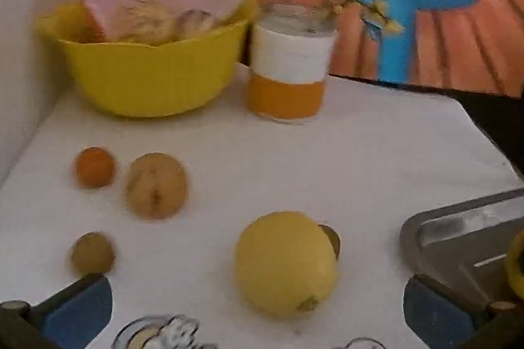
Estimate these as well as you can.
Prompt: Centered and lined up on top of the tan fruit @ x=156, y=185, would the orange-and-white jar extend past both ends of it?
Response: yes

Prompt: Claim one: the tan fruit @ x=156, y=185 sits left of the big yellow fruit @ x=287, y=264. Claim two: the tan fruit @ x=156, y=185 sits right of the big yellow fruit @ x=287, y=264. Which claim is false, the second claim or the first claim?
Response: the second claim

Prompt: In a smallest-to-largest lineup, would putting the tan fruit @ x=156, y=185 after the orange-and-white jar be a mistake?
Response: yes

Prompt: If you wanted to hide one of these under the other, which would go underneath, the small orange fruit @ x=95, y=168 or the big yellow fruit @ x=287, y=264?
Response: the small orange fruit

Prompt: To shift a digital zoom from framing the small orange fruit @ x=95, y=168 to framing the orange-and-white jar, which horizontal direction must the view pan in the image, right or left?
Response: right

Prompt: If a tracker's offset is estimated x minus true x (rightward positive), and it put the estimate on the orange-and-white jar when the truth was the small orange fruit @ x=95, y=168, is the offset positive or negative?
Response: positive

